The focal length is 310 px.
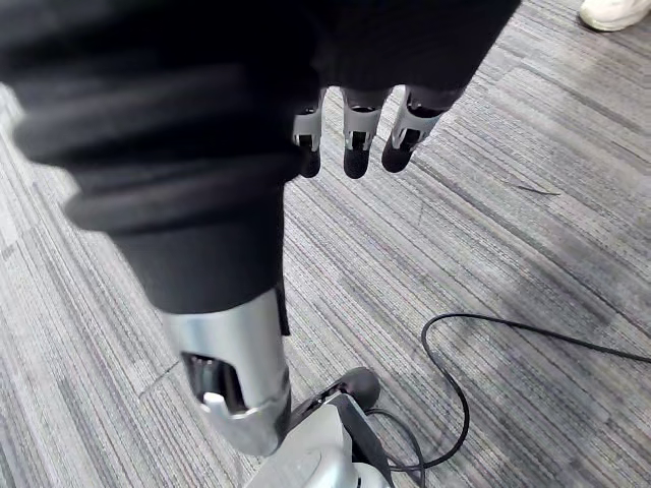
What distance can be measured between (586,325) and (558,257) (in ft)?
0.342

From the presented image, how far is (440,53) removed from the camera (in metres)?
0.065

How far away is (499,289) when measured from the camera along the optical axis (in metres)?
0.471

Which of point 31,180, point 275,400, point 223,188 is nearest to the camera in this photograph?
point 223,188

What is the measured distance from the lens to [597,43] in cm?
59.5

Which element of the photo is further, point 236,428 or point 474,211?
point 474,211

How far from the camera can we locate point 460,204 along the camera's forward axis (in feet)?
1.742

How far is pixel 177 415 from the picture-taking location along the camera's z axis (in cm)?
49.2

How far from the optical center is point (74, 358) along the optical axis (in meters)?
0.560

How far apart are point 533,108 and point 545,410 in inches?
20.33

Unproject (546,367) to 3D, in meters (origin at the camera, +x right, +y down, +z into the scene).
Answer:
(0.317, 0.156, 0.425)

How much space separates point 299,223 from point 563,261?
1.411 ft

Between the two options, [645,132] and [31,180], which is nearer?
[645,132]

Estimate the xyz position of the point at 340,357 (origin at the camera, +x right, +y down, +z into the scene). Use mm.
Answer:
(35, 157, 474)

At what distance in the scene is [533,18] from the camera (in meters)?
0.644

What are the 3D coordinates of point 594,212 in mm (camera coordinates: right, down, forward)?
(439, -68, 485)

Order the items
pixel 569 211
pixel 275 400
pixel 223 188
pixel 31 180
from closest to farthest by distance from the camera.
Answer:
pixel 223 188 < pixel 275 400 < pixel 569 211 < pixel 31 180

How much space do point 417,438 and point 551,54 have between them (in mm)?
753

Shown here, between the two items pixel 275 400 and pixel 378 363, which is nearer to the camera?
pixel 275 400

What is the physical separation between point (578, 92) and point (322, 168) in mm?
494

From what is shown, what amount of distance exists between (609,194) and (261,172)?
0.660 m

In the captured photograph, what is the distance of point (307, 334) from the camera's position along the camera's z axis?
0.496 m

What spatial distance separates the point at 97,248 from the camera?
2.139ft
